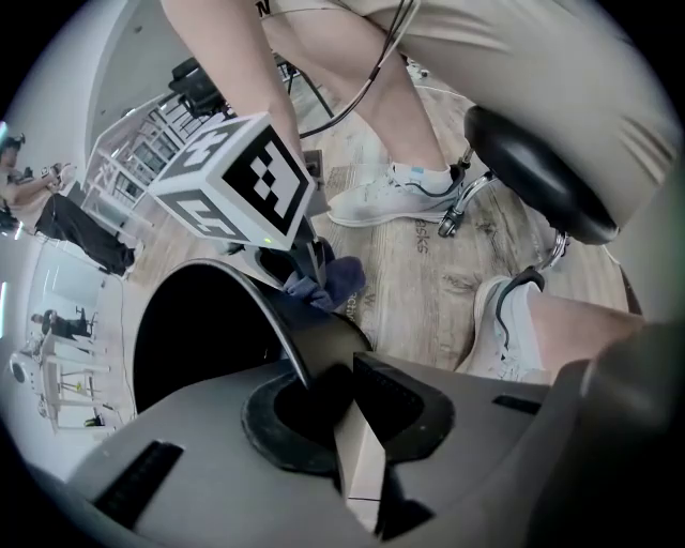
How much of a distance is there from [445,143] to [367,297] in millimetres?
615

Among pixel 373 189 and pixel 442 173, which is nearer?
pixel 442 173

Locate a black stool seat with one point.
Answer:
[541,177]

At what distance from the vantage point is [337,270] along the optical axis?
0.780 feet

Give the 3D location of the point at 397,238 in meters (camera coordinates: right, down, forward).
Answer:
(0.120, -0.079, 0.346)

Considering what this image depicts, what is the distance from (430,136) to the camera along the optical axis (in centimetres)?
20.6

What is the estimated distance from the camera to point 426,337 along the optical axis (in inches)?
10.45

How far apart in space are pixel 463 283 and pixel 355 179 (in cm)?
39.7

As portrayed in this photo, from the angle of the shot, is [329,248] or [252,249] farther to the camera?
[329,248]

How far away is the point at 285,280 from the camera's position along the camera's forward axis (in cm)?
21.0

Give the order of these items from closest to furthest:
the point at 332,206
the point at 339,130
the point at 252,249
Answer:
the point at 252,249, the point at 332,206, the point at 339,130

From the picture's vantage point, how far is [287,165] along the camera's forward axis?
0.302 feet

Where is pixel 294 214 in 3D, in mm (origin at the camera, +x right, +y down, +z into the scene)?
(-34, -41, 106)

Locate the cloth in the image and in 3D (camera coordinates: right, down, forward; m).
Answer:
(333, 282), at (-0.015, 0.012, 0.229)

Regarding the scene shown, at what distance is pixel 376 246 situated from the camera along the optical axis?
1.147ft

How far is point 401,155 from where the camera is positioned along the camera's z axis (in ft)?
0.788

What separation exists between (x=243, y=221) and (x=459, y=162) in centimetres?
53.9

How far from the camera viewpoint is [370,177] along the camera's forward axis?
43.2cm

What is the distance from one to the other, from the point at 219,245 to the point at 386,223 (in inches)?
13.15
